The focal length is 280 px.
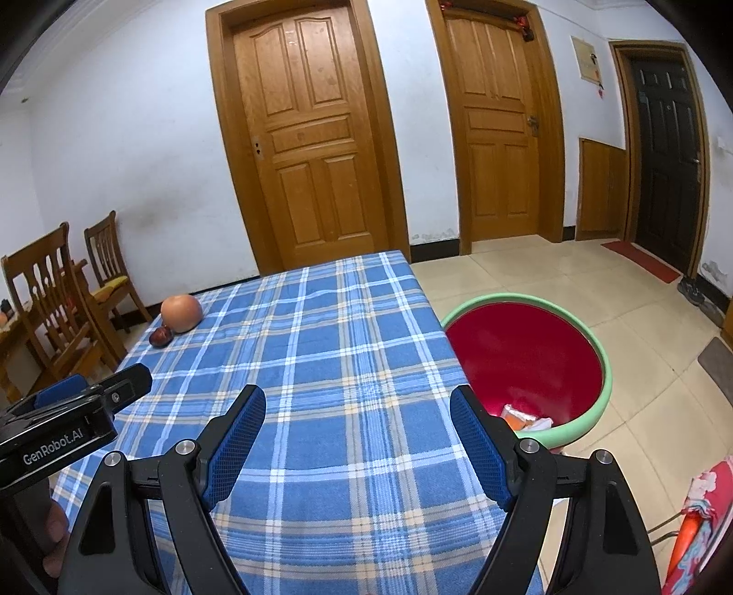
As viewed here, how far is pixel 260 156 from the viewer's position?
1.550 metres

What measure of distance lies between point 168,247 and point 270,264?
0.739 m

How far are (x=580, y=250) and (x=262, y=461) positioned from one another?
2373mm

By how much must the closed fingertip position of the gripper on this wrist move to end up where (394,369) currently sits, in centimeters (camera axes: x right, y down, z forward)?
(3.4, 2.2, 15.9)

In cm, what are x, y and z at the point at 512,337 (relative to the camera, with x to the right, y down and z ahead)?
(23.6, 3.7, 39.4)

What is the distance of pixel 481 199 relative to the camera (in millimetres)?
1814

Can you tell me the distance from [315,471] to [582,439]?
2.806 ft

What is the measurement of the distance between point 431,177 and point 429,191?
9.1 cm

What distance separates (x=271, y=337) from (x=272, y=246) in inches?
63.42

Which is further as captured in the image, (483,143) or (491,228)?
(491,228)

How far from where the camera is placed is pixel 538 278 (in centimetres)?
142.2

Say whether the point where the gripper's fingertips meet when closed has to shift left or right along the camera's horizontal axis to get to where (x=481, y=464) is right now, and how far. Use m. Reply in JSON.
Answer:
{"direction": "right", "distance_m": 0.039}

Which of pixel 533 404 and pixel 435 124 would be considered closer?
pixel 533 404

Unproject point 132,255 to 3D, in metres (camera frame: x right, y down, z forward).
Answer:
(-1.629, -0.417, 1.507)

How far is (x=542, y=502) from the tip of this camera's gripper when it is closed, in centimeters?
9.3

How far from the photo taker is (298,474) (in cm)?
20.2

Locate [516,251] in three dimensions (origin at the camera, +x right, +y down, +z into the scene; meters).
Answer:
(1.107, -0.440, 1.760)

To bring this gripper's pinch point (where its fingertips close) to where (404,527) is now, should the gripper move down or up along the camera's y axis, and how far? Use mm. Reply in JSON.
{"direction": "down", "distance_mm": 112}

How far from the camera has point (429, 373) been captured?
0.901ft

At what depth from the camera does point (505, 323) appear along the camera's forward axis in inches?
15.29

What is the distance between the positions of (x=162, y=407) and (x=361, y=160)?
175.6 cm

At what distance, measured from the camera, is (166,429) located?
0.250m

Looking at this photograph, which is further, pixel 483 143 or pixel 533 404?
pixel 483 143

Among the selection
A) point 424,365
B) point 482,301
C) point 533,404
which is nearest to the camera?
point 424,365

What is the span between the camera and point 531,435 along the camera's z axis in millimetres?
200

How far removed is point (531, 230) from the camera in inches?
77.49

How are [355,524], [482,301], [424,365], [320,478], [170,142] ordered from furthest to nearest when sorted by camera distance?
[170,142], [482,301], [424,365], [320,478], [355,524]
